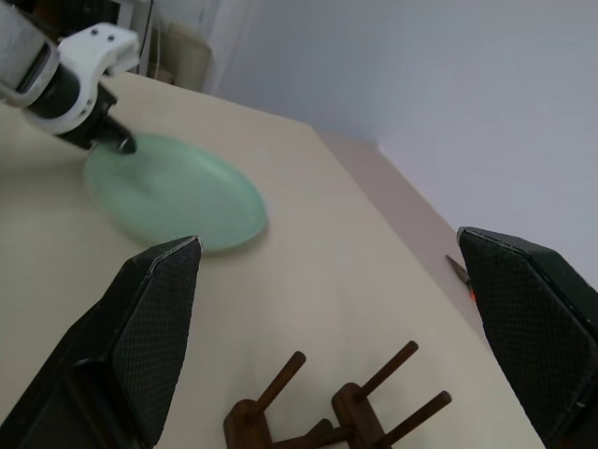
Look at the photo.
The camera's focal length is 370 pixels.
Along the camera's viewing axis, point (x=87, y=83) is 31.0cm out.
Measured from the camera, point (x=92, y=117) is 33.6cm away.
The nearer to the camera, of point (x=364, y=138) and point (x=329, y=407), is point (x=329, y=407).
